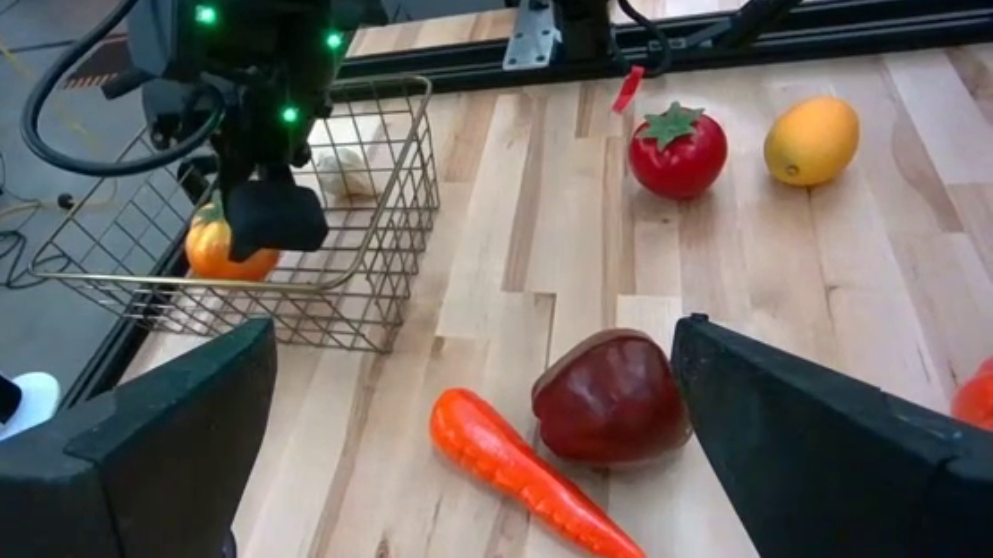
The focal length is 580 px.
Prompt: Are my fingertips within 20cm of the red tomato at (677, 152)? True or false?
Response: False

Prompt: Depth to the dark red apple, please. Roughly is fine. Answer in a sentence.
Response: The dark red apple sits about 30cm away.

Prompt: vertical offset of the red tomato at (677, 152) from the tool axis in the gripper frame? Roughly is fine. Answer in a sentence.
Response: You'd move 3cm down.

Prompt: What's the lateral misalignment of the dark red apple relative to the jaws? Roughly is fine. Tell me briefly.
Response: 9cm to the right, approximately.

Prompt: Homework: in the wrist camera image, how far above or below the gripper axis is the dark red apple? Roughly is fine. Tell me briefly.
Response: A correction of 13cm down.

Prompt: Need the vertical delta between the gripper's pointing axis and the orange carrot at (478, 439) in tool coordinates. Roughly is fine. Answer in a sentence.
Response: It's 17cm down.

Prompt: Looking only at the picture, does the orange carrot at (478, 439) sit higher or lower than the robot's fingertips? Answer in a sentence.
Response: The orange carrot at (478, 439) is lower in the picture.

